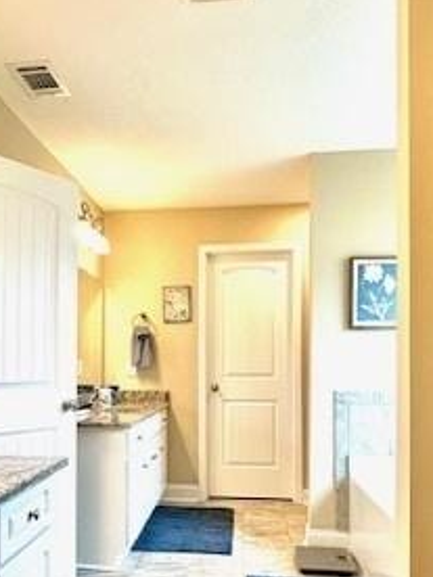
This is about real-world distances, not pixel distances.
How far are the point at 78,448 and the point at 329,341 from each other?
1.70 meters

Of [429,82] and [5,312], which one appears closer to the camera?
[429,82]

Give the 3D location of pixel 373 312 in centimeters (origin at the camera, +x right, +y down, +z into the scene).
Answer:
(96, 18, 380)

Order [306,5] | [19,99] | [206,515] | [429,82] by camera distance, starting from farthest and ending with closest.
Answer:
[206,515] → [19,99] → [306,5] → [429,82]

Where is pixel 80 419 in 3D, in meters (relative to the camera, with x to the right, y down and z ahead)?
(-0.82, 0.79, 3.41)

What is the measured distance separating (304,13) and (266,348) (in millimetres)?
3113

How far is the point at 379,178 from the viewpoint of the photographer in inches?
154

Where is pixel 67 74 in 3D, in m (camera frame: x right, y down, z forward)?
(-0.69, -0.95, 2.77)

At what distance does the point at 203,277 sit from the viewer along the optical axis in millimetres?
5143

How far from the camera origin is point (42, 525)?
1.83m

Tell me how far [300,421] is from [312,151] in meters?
2.26

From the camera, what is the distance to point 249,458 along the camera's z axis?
499 centimetres

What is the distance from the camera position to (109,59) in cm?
266

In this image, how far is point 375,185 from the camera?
12.9 feet

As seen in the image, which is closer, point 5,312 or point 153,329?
point 5,312

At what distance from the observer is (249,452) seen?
197 inches

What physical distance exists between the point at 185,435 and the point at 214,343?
0.83m

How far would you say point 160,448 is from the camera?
453 centimetres

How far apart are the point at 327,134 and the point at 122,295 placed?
2347 mm

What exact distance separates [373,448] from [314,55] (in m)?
2.27

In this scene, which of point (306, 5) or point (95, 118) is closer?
point (306, 5)

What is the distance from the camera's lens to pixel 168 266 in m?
5.20

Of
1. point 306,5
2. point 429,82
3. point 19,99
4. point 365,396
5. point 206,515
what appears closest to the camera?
point 429,82
